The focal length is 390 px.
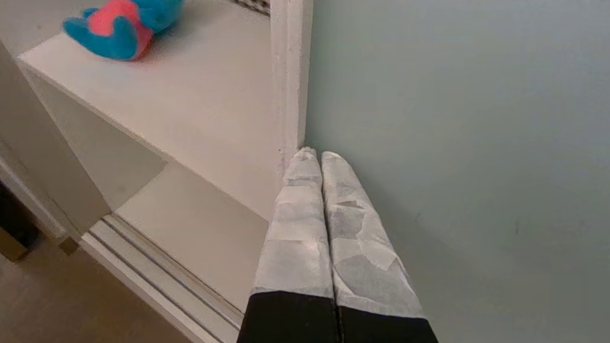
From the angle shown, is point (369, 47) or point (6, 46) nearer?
point (369, 47)

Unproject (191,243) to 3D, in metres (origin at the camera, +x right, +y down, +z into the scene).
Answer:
(-0.272, 0.173, 0.912)

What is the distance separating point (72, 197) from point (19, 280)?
0.291 metres

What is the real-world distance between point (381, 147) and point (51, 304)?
100.9 cm

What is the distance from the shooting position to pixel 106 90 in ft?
1.739

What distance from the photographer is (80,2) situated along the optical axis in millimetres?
638

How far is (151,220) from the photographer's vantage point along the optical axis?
942mm

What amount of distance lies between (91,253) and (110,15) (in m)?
0.628

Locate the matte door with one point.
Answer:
[485, 147]

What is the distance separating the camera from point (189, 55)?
0.581 m

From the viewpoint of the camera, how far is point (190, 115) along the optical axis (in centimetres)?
50.6

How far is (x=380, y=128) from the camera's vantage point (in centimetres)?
16.0

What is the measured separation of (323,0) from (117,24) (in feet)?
1.602

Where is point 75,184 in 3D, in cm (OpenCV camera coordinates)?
(-50.9, 2.9, 82.7)

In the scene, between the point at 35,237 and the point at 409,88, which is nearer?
the point at 409,88

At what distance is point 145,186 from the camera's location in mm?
1000

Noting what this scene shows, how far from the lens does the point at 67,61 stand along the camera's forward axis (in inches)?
22.17

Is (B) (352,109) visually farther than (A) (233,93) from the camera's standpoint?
No
